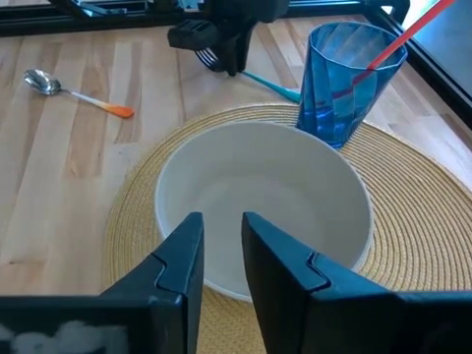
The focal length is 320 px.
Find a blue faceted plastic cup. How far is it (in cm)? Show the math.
Location: (346, 81)
Opposite edges: (307, 54), (375, 102)
Size in the image = √((375 − 307)² + (102 − 54)²) = 83 px
Real size ≈ 8.2 cm
Depth = focal length × real size / size in the image = 320 × 8.2 / 83 = 31.6 cm
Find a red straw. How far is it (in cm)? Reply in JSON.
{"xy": [405, 35], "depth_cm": 22.5}
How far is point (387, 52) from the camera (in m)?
0.249
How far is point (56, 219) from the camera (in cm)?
31.7
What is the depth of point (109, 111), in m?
0.418
